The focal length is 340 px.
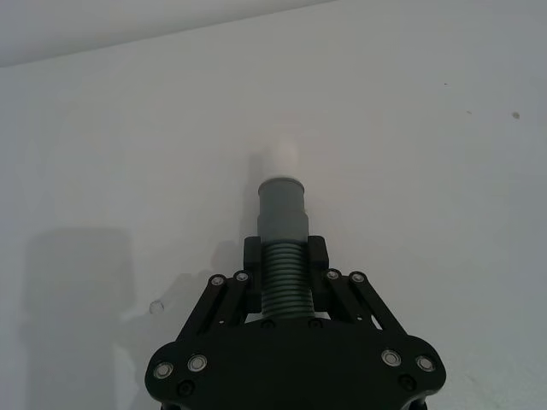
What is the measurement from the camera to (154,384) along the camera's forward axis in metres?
0.09

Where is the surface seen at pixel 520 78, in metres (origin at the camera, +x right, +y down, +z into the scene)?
(0.213, -0.105, 0.288)

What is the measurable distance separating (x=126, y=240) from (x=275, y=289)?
0.386ft

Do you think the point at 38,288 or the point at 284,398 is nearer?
the point at 284,398

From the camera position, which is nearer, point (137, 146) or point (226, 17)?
point (137, 146)

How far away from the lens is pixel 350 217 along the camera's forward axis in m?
0.22

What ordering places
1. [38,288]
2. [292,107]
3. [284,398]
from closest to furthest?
1. [284,398]
2. [38,288]
3. [292,107]

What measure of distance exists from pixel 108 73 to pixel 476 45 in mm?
339

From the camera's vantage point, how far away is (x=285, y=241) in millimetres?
163

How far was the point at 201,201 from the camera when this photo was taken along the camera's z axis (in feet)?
0.76

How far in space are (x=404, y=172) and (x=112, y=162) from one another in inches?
8.33

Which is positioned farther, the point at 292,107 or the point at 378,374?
the point at 292,107

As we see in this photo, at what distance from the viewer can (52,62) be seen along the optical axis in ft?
1.00

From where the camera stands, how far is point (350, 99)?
0.923 ft

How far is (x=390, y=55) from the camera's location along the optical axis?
0.31 metres

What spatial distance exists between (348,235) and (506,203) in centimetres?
11.2

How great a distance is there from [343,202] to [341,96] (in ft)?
0.35

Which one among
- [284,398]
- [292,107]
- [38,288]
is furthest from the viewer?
[292,107]

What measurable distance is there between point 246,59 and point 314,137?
113mm

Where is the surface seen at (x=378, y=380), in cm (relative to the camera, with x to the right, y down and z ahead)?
(2.8, 5.0, 9.2)

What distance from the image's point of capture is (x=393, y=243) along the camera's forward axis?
20.9cm

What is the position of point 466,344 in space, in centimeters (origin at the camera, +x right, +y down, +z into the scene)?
(10.2, 7.7, 17.7)

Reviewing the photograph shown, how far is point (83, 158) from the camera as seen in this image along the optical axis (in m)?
0.25
